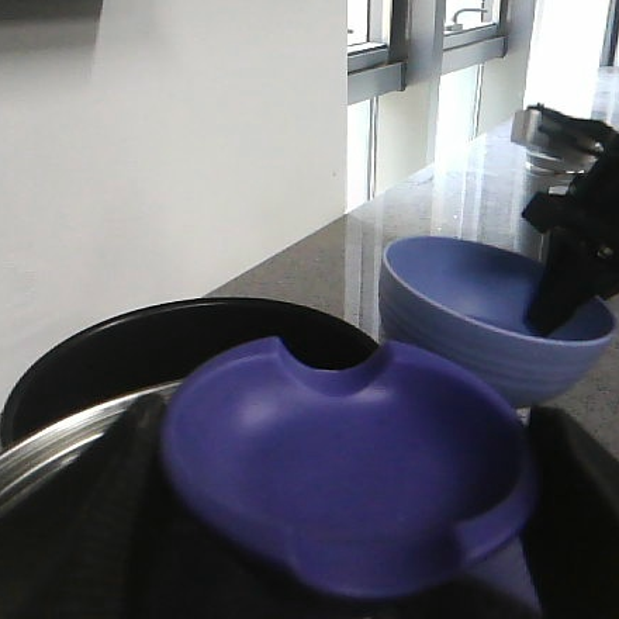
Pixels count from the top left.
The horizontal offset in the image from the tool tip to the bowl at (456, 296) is 7.6cm to the right.
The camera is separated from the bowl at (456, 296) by 47.7cm.
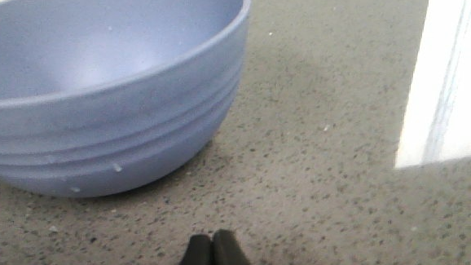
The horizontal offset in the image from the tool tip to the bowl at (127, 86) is 2.5cm to the left.
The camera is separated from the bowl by 11.6cm.
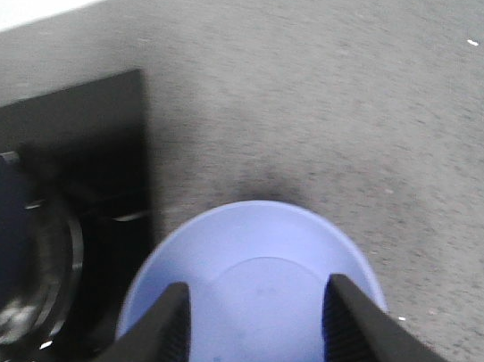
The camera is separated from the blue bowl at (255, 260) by 31.8cm.
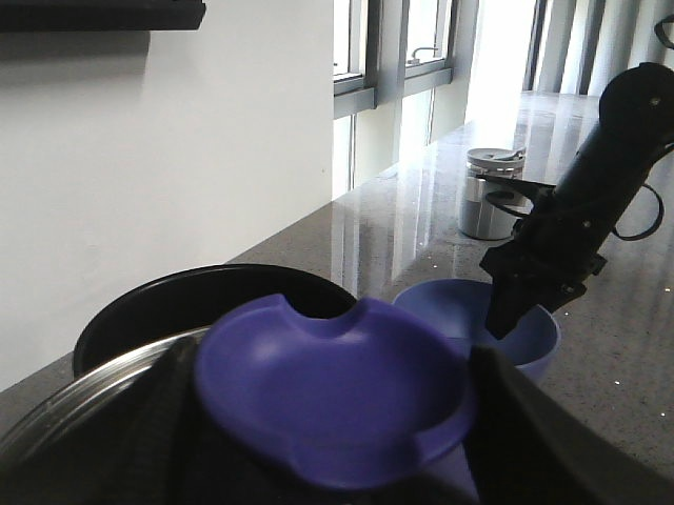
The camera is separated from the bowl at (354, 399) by 10.2cm.
